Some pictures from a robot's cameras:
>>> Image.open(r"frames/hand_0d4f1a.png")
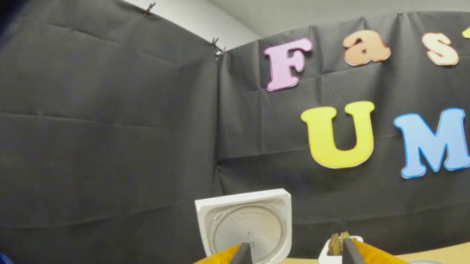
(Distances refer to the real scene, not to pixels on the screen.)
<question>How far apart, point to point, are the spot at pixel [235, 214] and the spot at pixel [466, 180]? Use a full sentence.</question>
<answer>Measured in 3D, the distance from the spot at pixel [235, 214] to the spot at pixel [466, 180] is 992 mm.</answer>
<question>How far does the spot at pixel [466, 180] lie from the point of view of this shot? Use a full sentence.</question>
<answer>In this image, the depth of the spot at pixel [466, 180] is roughly 514 mm.</answer>
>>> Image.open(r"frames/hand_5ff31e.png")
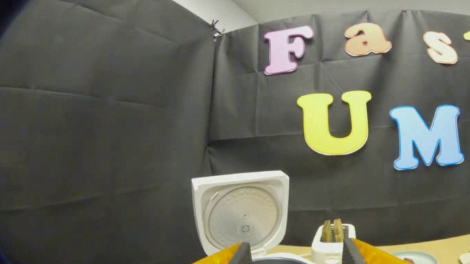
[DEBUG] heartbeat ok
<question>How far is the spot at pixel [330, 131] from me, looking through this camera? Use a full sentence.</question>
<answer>The spot at pixel [330, 131] is at a depth of 966 mm.</answer>
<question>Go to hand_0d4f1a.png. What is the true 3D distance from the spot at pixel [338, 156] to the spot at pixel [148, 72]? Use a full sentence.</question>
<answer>distance from the spot at pixel [338, 156] to the spot at pixel [148, 72] is roughly 1092 mm</answer>
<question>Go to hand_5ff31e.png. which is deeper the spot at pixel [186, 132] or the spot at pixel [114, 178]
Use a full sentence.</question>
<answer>Of the spot at pixel [186, 132] and the spot at pixel [114, 178], the camera is farther from the spot at pixel [186, 132].</answer>
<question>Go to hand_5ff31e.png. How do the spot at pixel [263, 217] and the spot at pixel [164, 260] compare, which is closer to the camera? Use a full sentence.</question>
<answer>Between the spot at pixel [263, 217] and the spot at pixel [164, 260], the one that comes first in depth is the spot at pixel [263, 217].</answer>
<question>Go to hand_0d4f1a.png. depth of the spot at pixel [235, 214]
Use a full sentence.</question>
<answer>The spot at pixel [235, 214] lies at roughly 527 mm from the camera.</answer>
